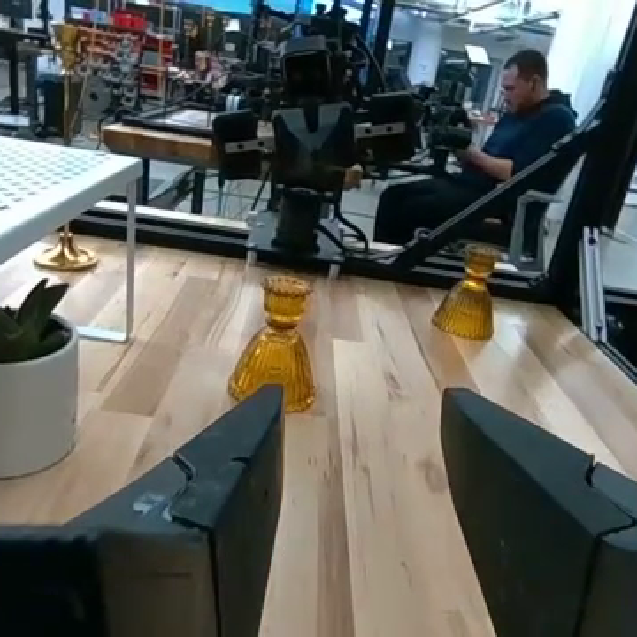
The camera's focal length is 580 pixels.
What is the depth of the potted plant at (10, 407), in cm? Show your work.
Actual size ≈ 9.7 cm
Endpoints: (1, 307), (17, 474)
Size in pixels = √((17 − 1)² + (474 − 307)²) = 168 px
Depth = focal length × actual size / size in pixels = 580 × 9.7 / 168 = 33.5 cm
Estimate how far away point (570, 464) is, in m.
0.07
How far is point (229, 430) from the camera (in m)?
0.09
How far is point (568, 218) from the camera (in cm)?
79.0
